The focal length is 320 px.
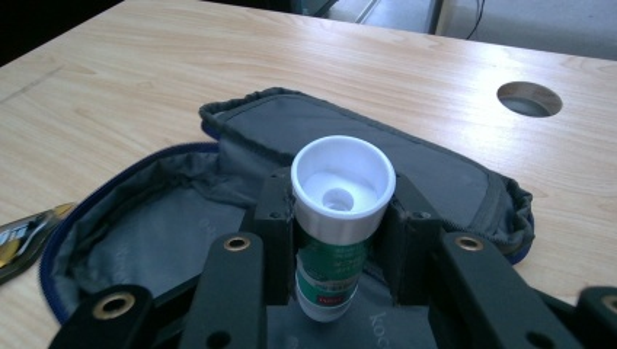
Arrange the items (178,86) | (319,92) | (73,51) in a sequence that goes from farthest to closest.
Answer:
(73,51) → (178,86) → (319,92)

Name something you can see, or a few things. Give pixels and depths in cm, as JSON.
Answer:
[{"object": "open grey pencil case", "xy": [181, 218], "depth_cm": 20.2}, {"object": "white-capped glue stick", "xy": [339, 218], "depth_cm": 7.8}]

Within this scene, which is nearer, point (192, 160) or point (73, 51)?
point (192, 160)

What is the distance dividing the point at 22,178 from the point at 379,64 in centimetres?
33.2

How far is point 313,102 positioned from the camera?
256mm

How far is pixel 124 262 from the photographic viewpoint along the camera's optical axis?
0.582ft

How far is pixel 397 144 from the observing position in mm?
210

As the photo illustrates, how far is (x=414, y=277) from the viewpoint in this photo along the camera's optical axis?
7.9 centimetres

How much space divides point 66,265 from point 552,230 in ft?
0.905

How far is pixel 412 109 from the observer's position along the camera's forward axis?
0.273 meters

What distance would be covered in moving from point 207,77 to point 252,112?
0.440 feet

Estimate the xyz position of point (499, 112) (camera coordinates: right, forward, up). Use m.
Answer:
(0.161, 0.262, 0.052)

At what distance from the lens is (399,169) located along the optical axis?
18.2 cm

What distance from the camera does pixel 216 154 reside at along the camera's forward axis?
210 mm

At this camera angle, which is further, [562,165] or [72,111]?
[72,111]

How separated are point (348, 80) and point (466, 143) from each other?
0.409 feet

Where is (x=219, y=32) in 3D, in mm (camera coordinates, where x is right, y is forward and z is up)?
(-110, 395, 179)

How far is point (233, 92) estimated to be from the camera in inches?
12.16
